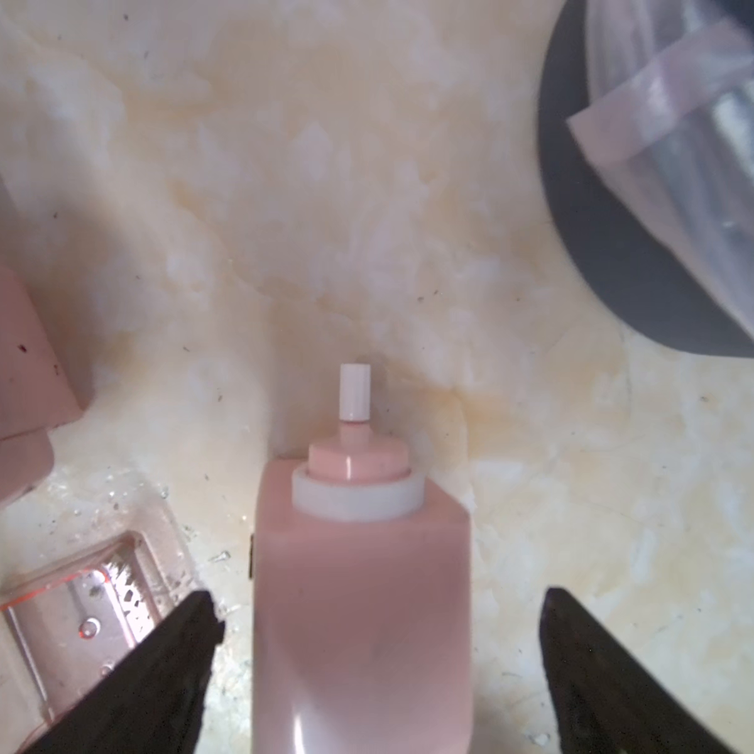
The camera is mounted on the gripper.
The gap from the gripper tips to the pink pencil sharpener @ (364,589) is around 6 mm.
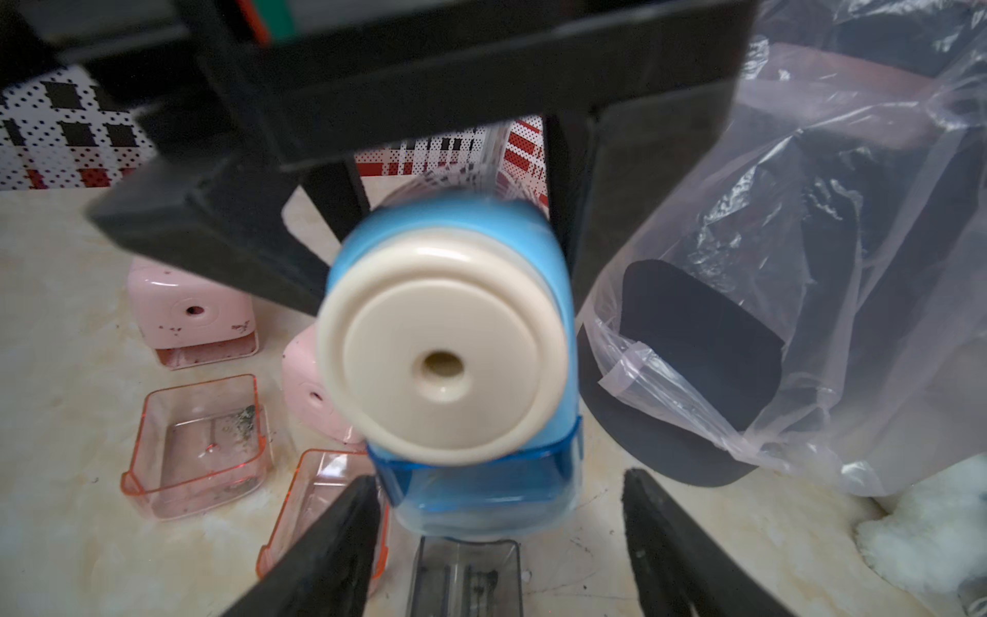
The gap from the gripper tips to the pink sharpeners @ (192,310) is around 224 mm.
